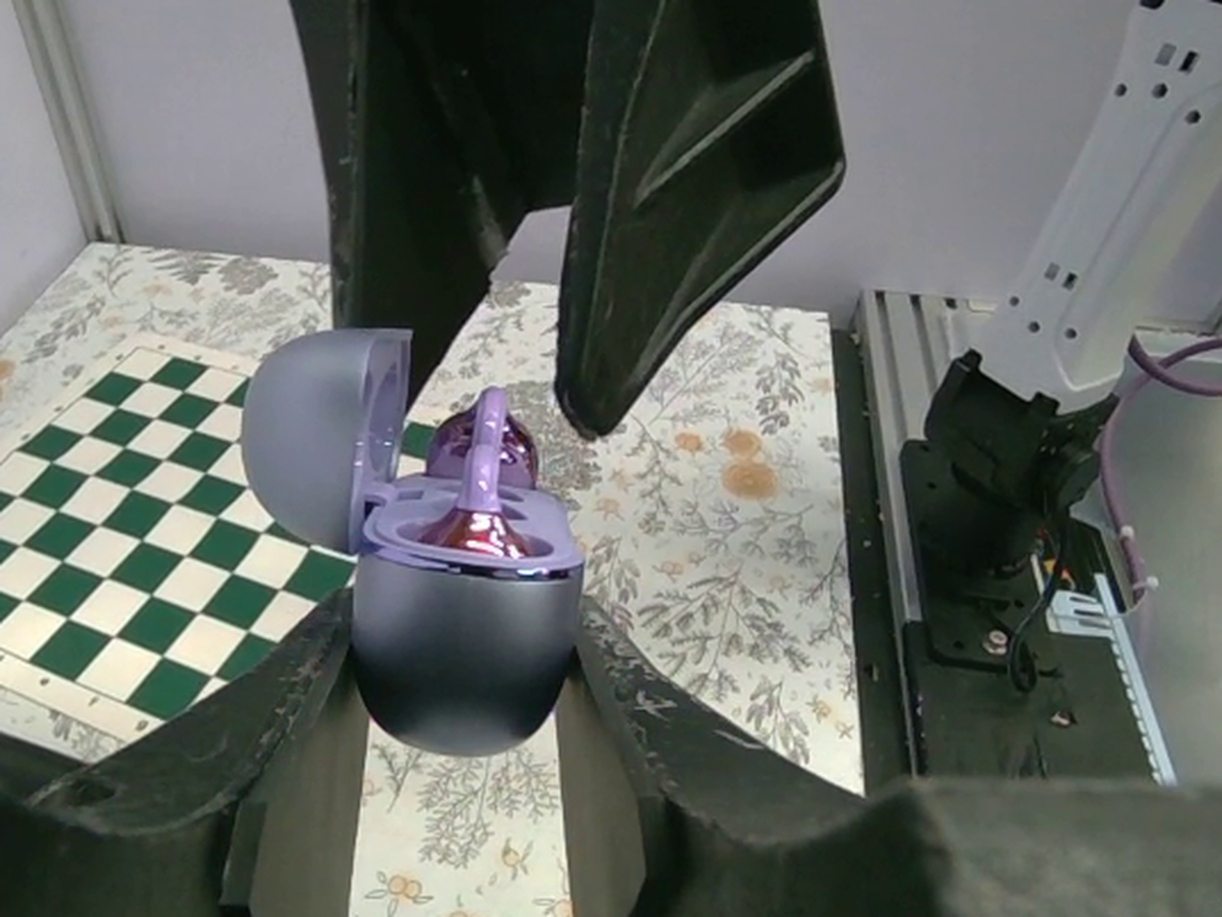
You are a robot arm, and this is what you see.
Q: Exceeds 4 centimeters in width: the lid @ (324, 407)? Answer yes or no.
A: No.
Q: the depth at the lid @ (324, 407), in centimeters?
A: 10.8
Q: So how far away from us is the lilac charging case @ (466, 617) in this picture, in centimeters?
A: 10.7
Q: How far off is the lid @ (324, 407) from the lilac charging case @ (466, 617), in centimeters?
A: 2.8
